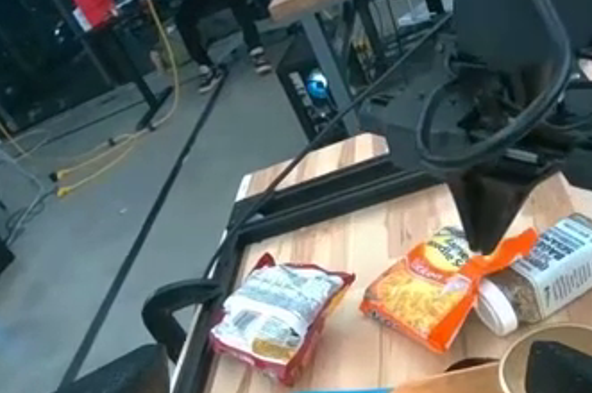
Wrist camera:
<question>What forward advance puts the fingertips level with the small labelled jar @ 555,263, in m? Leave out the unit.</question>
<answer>0.301</answer>
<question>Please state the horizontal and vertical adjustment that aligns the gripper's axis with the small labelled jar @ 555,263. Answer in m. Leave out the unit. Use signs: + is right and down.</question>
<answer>+0.172, +0.085</answer>
